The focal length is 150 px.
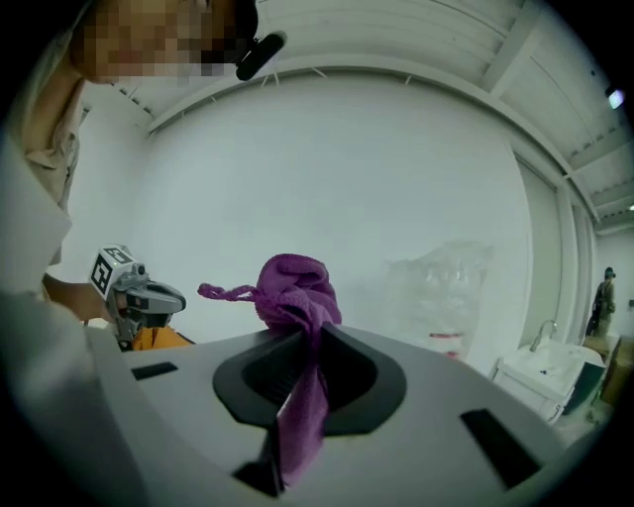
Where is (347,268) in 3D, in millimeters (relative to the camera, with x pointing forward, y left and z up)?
(652, -131, -78)

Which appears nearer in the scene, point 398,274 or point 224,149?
point 398,274

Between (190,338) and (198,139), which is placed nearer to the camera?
(190,338)

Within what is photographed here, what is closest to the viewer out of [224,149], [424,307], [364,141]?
[424,307]

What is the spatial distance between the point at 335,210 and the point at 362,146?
16.58 inches

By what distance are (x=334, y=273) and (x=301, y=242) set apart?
211mm

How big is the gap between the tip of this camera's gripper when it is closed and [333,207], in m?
0.644

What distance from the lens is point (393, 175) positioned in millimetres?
662

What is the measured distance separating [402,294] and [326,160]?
0.765 m

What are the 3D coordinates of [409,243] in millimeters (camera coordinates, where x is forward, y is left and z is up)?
(621, -422, 38)

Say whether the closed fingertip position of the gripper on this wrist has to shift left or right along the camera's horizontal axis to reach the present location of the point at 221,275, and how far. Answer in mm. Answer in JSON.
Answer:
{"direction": "left", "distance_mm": 531}

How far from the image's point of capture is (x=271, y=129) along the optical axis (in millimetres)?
817

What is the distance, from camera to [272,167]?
76.9 centimetres

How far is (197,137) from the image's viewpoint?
978 millimetres

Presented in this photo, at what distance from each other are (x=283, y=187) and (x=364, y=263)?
0.558m

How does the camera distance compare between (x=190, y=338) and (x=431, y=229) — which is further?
(x=190, y=338)

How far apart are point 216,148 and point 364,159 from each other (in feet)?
3.616

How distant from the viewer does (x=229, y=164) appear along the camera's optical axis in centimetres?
83.4

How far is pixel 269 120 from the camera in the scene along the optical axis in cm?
83.6

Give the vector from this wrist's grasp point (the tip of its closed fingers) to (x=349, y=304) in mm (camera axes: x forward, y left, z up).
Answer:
(527, -147, -183)

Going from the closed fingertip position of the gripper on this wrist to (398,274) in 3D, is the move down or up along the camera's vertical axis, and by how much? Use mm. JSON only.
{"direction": "down", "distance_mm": 52}

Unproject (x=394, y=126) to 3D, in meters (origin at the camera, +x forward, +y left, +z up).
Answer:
(0.691, -0.472, 0.767)

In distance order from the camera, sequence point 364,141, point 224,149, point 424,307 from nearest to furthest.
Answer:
point 424,307
point 364,141
point 224,149

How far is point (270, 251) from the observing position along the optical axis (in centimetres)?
71.1

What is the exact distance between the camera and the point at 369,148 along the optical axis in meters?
0.697

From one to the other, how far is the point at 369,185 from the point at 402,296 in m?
0.546

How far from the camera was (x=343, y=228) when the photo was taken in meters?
0.673
